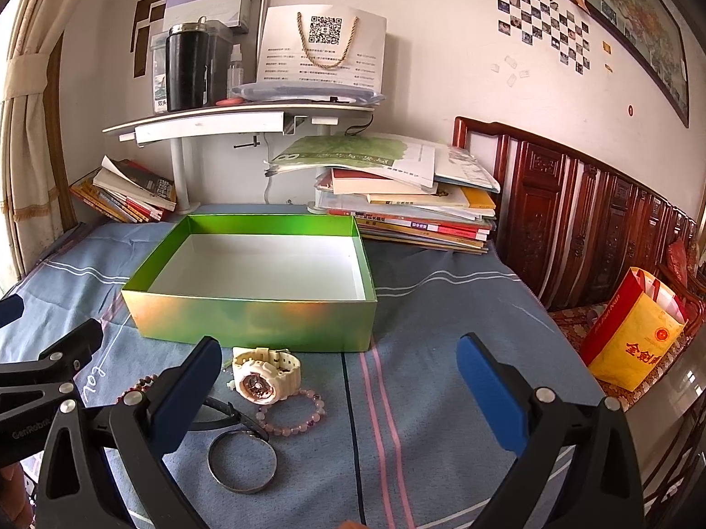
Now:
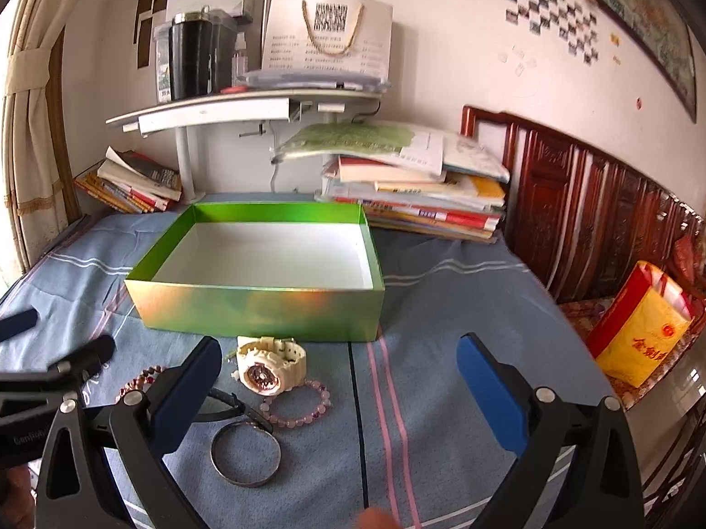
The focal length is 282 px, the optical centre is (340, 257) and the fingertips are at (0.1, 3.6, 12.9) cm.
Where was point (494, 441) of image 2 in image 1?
[492, 444]
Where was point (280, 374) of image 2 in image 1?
[275, 384]
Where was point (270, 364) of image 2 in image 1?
[265, 374]
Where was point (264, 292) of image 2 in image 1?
[259, 303]
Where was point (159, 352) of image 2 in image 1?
[155, 362]
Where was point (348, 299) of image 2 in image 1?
[342, 310]
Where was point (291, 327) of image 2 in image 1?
[285, 338]
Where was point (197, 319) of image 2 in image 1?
[193, 329]
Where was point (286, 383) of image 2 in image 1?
[281, 393]
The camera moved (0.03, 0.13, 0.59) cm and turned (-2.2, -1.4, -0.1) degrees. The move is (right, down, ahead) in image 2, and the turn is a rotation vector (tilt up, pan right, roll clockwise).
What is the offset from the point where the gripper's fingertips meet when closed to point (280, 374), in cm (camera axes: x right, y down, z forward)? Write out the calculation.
Match in image 1: (275, 384)
Lens distortion: small
With the camera's turn undone = (275, 384) rotated by (2.2, 1.4, 0.1) degrees = (283, 370)
Parallax in y = 370 - 374 = -4 px, too small to triangulate
Depth by eye ~ 21.3 cm
Right of the camera ~ -4.9 cm
Down from the camera ~ 9.7 cm
Offset = (right, down, depth) - fingertips = (-4.9, 9.7, 21.3) - (0.1, 3.6, 12.9) = (-5.0, 6.1, 8.4) cm
Would closing now pinch that exact spot? no
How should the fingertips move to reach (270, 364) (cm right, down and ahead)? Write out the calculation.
Match in image 1: (265, 374)
Lens distortion: small
With the camera's turn undone = (265, 374) rotated by (2.2, 1.4, 0.1) degrees = (273, 361)
Parallax in x = 273 - 270 = 3 px, too small to triangulate
Depth by eye ~ 21.3 cm
Right of the camera ~ -5.7 cm
Down from the camera ~ 8.8 cm
Offset = (right, down, depth) - fingertips = (-5.7, 8.8, 21.3) - (0.1, 3.6, 12.9) = (-5.8, 5.2, 8.4) cm
Would closing now pinch that exact spot? no
